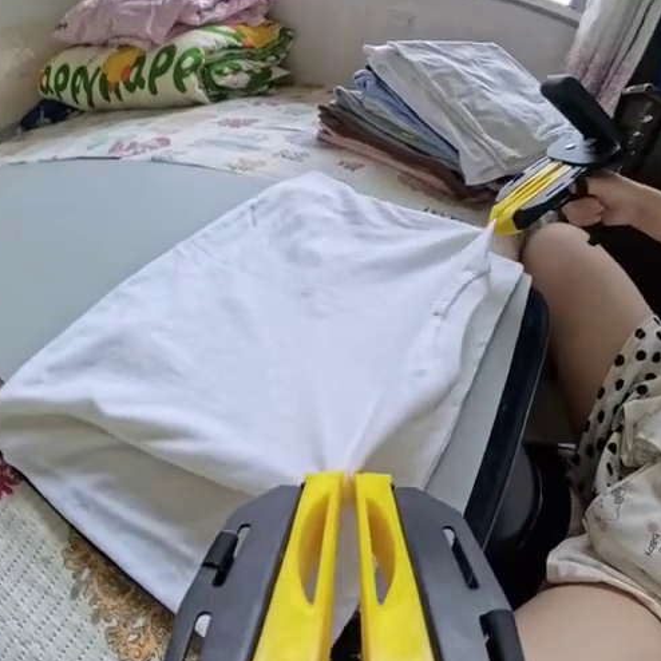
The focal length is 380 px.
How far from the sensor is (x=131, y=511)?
208 millimetres

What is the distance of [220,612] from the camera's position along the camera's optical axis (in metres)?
0.059

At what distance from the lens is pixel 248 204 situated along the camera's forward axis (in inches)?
19.48

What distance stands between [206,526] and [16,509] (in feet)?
0.561

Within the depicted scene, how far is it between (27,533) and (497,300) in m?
0.483

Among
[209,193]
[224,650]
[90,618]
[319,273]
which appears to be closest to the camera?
[224,650]

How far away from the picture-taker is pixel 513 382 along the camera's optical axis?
326 millimetres

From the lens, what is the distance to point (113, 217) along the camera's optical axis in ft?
1.626

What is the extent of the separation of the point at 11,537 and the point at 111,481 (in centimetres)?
10.5

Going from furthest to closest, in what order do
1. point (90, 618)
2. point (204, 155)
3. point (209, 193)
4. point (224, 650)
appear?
point (204, 155) → point (209, 193) → point (90, 618) → point (224, 650)

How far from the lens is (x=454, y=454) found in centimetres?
26.0

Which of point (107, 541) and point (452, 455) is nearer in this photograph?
point (107, 541)

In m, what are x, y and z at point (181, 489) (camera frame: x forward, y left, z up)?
(0.221, 0.100, -0.098)

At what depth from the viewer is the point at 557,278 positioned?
1.669 feet

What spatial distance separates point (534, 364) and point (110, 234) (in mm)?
524

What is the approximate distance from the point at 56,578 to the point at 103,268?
0.331m

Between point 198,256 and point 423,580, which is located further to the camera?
point 198,256

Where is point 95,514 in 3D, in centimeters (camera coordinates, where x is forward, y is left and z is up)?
(20.5, 16.3, -11.0)

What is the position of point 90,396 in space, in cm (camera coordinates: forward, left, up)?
(24.3, 17.5, -3.5)

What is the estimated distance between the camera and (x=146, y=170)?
0.629 meters

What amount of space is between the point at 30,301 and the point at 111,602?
0.352 meters

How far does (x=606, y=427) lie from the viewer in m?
0.401

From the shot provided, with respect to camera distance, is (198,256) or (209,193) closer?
(198,256)
